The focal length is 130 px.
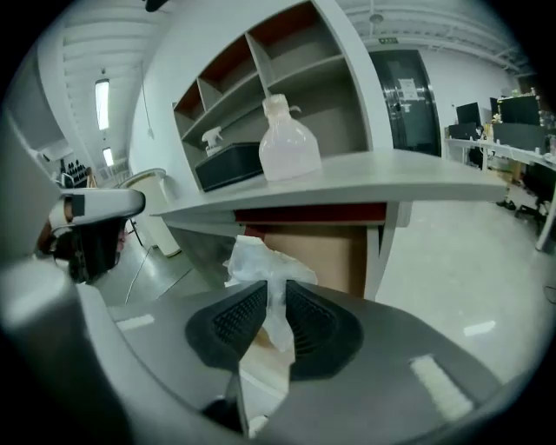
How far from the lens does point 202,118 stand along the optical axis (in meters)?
0.472

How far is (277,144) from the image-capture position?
139mm

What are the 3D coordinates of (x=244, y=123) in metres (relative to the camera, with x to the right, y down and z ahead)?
(-0.156, -0.445, 0.525)

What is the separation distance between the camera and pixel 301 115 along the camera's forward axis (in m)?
0.409

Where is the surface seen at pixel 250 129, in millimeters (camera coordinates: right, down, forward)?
(-125, -413, 527)

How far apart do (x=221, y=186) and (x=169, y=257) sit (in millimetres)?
1235

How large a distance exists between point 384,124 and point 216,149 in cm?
61.0

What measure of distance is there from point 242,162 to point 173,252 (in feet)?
4.066

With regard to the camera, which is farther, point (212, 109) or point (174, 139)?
point (174, 139)

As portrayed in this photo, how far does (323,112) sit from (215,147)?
0.428 meters

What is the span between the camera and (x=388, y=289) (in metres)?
0.273

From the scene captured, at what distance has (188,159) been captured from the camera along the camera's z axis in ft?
2.166

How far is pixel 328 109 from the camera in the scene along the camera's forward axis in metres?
0.357

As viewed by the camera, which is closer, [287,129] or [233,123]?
[287,129]

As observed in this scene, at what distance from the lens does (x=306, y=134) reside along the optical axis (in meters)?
0.139

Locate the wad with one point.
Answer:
[257,261]

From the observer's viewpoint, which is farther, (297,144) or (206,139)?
(206,139)

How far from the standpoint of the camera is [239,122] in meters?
0.533
